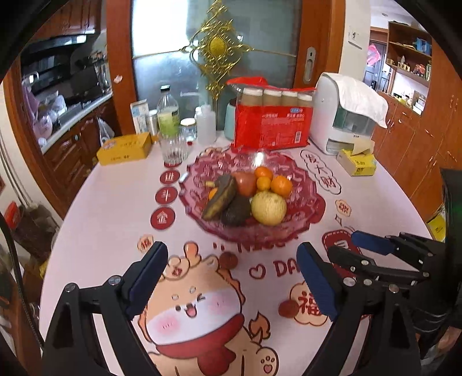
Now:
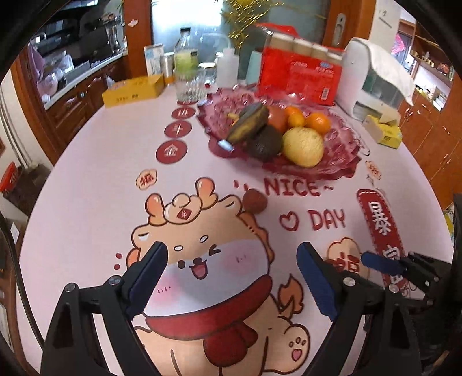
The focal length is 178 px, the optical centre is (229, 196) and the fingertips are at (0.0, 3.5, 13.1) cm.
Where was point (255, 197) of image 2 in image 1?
[229, 257]
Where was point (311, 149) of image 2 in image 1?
[273, 212]
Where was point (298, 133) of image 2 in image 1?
[263, 198]
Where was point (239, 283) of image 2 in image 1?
[220, 319]
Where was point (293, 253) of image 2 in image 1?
[260, 296]
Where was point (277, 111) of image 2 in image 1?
[247, 176]
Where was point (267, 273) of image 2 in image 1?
[240, 312]
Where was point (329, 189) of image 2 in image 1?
[294, 239]
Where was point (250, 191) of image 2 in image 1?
[225, 253]
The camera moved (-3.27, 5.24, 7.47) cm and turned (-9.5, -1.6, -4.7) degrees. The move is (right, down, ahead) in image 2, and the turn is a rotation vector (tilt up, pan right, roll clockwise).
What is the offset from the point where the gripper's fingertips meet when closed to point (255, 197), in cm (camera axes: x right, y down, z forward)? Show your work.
Match in image 1: (229, 257)
Lens distortion: too large to triangulate
Depth by eye ≈ 22.9 cm
Right of the camera = (x − centre x) × depth ÷ focal length = (255 − 229) × 22.9 ÷ 178 = 3.3 cm
Down from the camera = (y − centre y) × depth ÷ focal length = (197 − 196) × 22.9 ÷ 178 = 0.1 cm
Offset = (right, down, depth) − fingertips = (3.3, 0.1, 22.9) − (0.0, 3.5, 13.1) = (3.3, -3.4, 9.8) cm
Between the fingers? no
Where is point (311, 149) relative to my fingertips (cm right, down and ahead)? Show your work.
Match in image 1: (273, 212)
Lens distortion: too large to triangulate
Depth by eye ≈ 23.0 cm
Right of the camera ≈ 11.6 cm
Down from the camera ≈ -6.6 cm
Offset = (right, down, depth) − fingertips = (11.6, -6.6, 23.0) − (0.0, 3.5, 13.1) = (11.6, -10.1, 9.9) cm
Between the fingers? no
